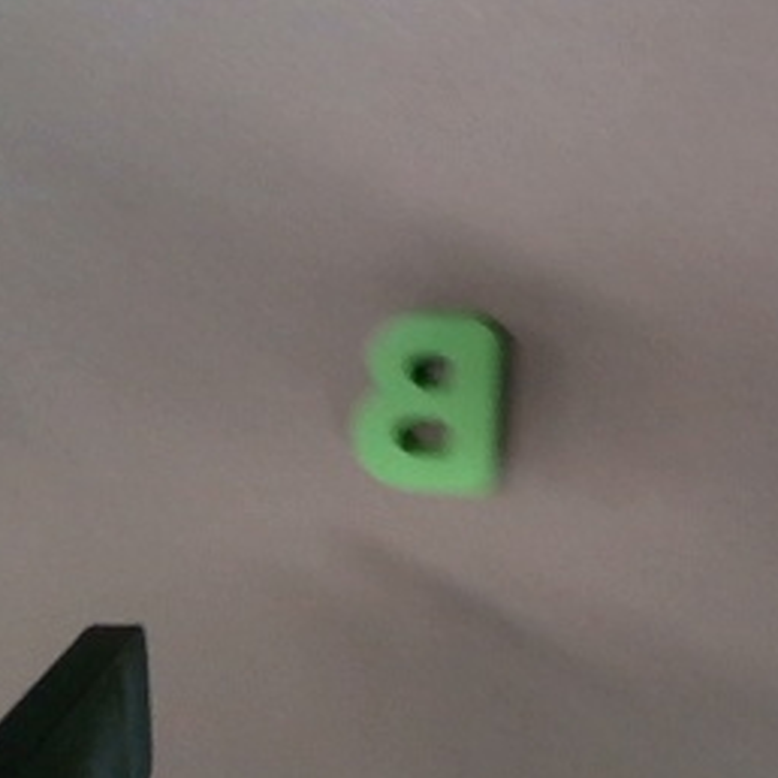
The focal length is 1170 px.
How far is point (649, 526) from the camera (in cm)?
21.5
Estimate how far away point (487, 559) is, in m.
0.217
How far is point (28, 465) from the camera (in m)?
0.218
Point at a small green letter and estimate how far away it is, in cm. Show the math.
Position in the image: (432, 408)
Edges: (424, 490), (434, 316)
Apparent span = √((434 − 424)² + (490 − 316)²) = 174 px
True span ≈ 3.1 cm
Depth = focal length × true span / apparent span = 1170 × 3.1 / 174 = 20.8 cm
